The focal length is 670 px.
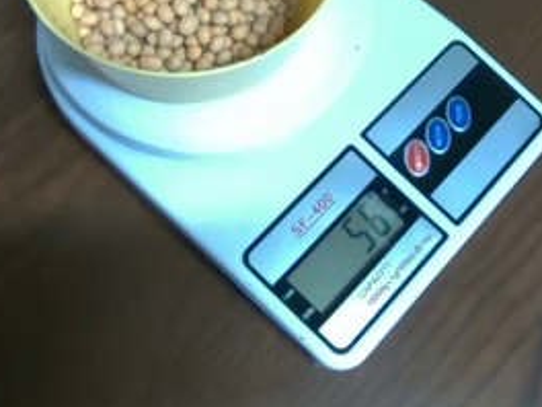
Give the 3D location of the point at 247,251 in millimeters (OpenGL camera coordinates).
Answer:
(-9, -19, -262)

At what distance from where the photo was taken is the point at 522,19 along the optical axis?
33.2 centimetres

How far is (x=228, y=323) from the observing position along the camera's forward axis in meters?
0.270

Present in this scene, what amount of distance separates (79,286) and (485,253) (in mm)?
171

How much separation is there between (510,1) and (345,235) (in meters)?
0.162

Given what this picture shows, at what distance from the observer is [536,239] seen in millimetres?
291

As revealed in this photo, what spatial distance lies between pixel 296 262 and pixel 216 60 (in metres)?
0.084

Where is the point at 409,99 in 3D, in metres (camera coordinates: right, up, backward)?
(0.060, 0.045, -0.289)

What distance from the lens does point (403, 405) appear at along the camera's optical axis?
0.862 ft

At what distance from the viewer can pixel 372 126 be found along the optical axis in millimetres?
283

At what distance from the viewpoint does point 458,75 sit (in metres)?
0.295

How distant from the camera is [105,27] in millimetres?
259

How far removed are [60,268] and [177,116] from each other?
80 millimetres

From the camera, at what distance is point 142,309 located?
270 mm

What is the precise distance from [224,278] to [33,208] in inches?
3.41

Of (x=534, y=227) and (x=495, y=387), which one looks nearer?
(x=495, y=387)

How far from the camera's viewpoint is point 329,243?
0.875 feet

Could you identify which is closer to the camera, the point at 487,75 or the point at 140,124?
the point at 140,124

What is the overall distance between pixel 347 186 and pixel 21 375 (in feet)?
0.488

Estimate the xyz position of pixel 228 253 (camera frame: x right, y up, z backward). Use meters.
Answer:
(-0.016, -0.020, -0.261)

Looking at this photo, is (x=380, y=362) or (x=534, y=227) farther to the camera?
(x=534, y=227)
